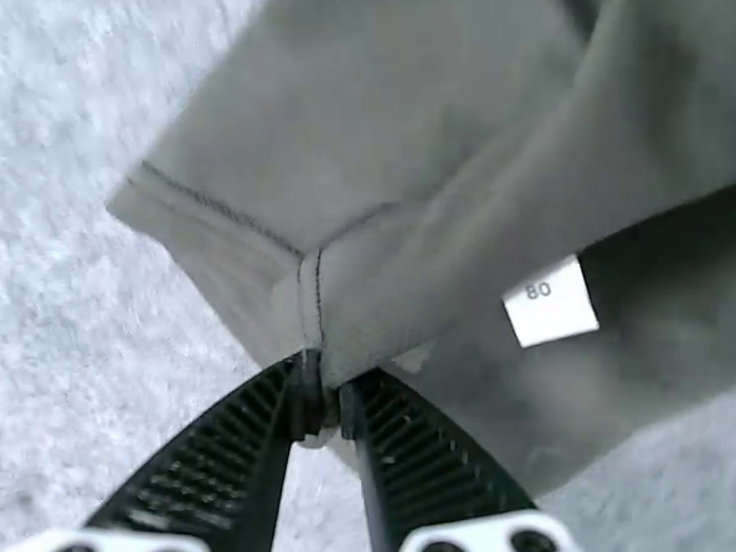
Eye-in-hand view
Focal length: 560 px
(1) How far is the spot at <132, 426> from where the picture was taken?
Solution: About 196 millimeters.
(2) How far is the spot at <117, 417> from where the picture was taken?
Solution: About 197 millimeters.
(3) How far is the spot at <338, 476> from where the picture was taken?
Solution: About 184 millimeters.
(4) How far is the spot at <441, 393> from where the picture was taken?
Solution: About 160 millimeters.
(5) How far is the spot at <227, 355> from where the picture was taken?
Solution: About 183 millimeters.
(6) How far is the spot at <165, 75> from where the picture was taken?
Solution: About 174 millimeters.
